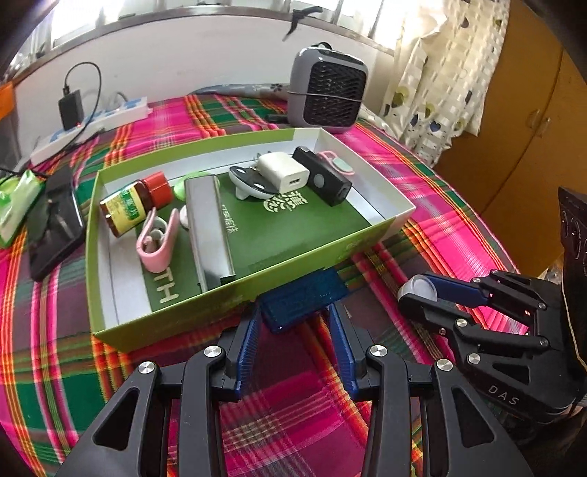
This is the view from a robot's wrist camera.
Q: What's the spatial distance between the surface at column 261, row 149 and the surface at column 349, row 177 in centimeters? Answer in JSON.
A: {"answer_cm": 9.7}
Q: How far is the surface at column 261, row 149 from me, looking through this camera in centimeters? Answer in JSON.
A: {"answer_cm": 21.5}
Q: What's the distance from my viewpoint to the surface at column 336, row 411 in centimeters? Answer in JSON.
A: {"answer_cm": 10.1}
Q: Using depth, how far is the surface at column 157, row 149 from the surface at column 128, row 120 in centimeters? Answer in JSON.
A: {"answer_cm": 15.6}
Q: Can you tell if the surface at column 289, row 124 is more than 60 cm away from the camera? Answer in JSON.
A: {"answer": false}
